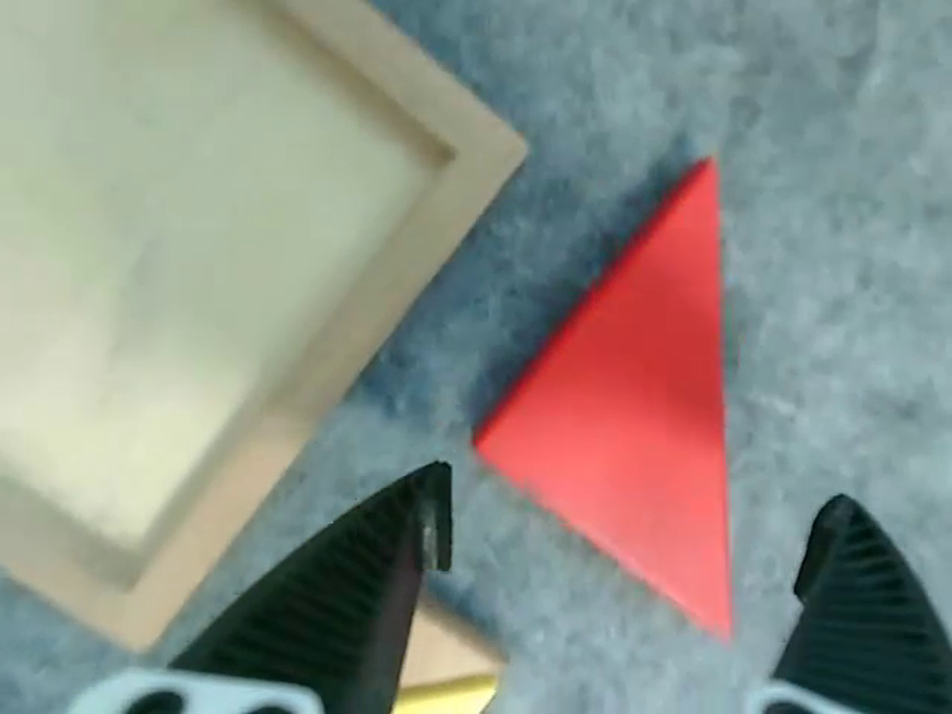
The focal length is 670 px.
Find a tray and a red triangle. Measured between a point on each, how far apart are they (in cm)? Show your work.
Tray: pixel (356, 320), depth ~ 12.0 cm
Red triangle: pixel (641, 403), depth ~ 12.6 cm
Offset in the image plane ~ 5.5 cm
Depth offset = 12.6 - 12.0 = 0.6 cm
Straight-line distance = sqrt(offset in the image plane**2 + depth offset**2) = sqrt(5.5**2 + 0.6**2) = 5.5 cm
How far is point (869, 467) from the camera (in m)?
0.14
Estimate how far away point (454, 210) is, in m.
0.12
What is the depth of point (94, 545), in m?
0.13
